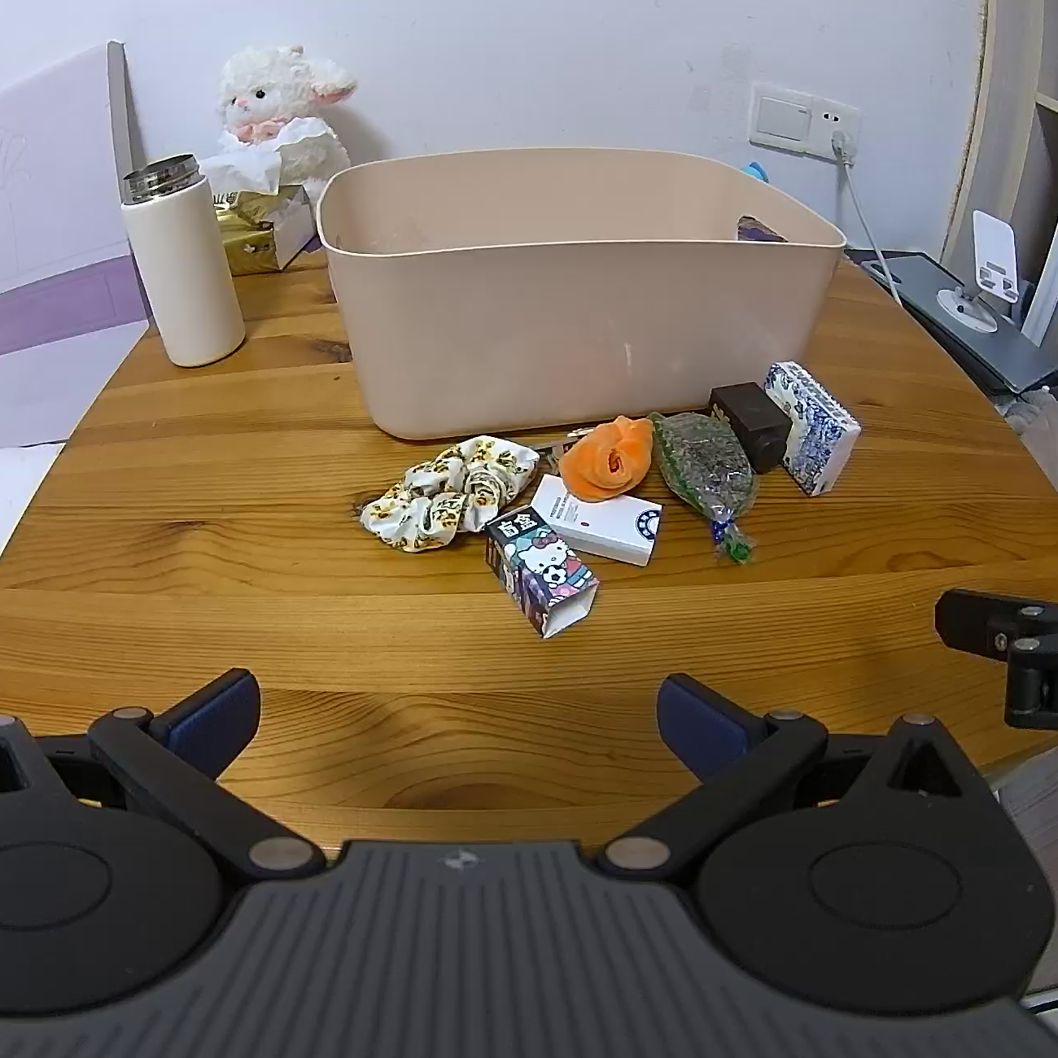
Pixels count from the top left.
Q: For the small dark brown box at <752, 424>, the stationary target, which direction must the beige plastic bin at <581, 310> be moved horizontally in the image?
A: right
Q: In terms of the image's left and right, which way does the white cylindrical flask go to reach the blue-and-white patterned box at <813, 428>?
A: right
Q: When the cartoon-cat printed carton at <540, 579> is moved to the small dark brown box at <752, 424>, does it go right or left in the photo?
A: right
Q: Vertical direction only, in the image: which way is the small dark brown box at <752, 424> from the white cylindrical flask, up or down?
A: down
